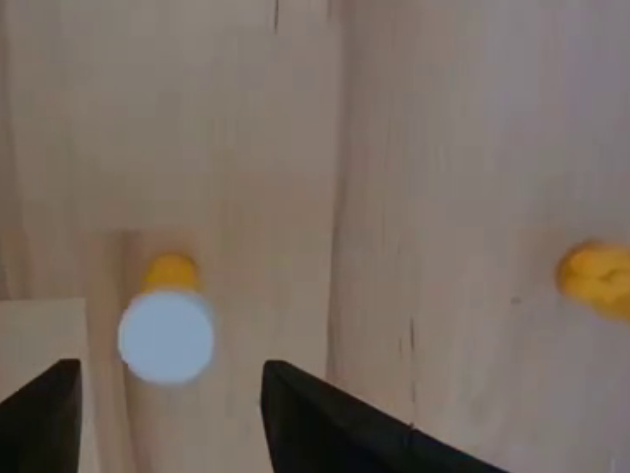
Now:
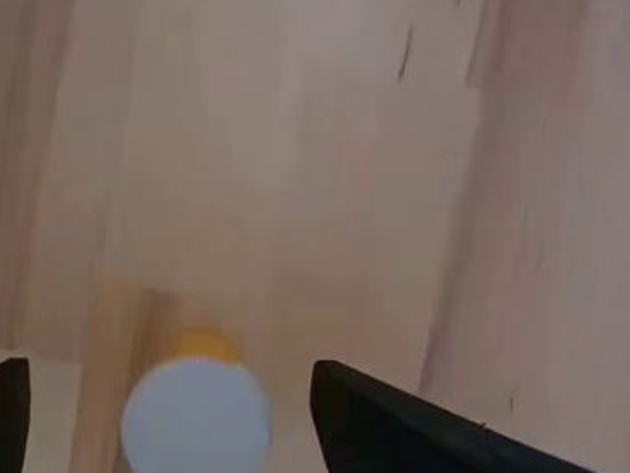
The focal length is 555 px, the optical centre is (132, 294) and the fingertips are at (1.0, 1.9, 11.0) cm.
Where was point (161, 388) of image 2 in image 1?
[141, 317]
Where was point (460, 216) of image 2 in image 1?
[341, 130]
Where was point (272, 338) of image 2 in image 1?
[217, 251]
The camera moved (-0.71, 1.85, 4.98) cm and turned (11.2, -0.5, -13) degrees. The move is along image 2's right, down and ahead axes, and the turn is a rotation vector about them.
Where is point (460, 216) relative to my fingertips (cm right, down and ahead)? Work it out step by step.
In image 1: (341, 130)
Lens distortion: small
Without the rotation = (341, 130) rotated by (-11.2, 0.5, 13) degrees = (359, 291)
Parallax in x = 359 − 460 = -101 px
Pixels from centre = 359 − 132 = 227 px
Depth = (focal length × move right − pixels from centre × move ahead) ÷ parallax = (555 × (-0.71) − 227 × 4.98) ÷ (-101) = (-394.05 − 1130.46) ÷ (-101) = -1524.51 ÷ (-101) = 15.1 cm
Right of the camera = (x − centre x) × depth ÷ focal length = (460 − 132) × 15.1 ÷ 555 = 8.9 cm
Down from the camera = (y − centre y) × depth ÷ focal length = (216 − 294) × 15.1 ÷ 555 = -2.1 cm
Offset = (right, down, depth) − fingertips = (8.9, -2.1, 15.1) − (1.0, 1.9, 11.0) = (7.9, -4.0, 4.1) cm
Between the fingers? no
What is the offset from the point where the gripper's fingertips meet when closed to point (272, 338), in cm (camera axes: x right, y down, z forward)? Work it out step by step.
In image 1: (217, 251)
Lens distortion: small
Without the rotation = (217, 251) rotated by (-11.2, 0.5, 13) degrees = (218, 380)
Parallax in x = 218 − 272 = -54 px
Pixels from centre = 218 − 132 = 86 px
Depth = (focal length × move right − pixels from centre × move ahead) ÷ parallax = (555 × (-0.71) − 86 × 4.98) ÷ (-54) = (-394.05 − 428.28) ÷ (-54) = -822.33 ÷ (-54) = 15.2 cm
Right of the camera = (x − centre x) × depth ÷ focal length = (272 − 132) × 15.2 ÷ 555 = 3.8 cm
Down from the camera = (y − centre y) × depth ÷ focal length = (338 − 294) × 15.2 ÷ 555 = 1.2 cm
Offset = (right, down, depth) − fingertips = (3.8, 1.2, 15.2) − (1.0, 1.9, 11.0) = (2.8, -0.7, 4.2) cm
Between the fingers? no
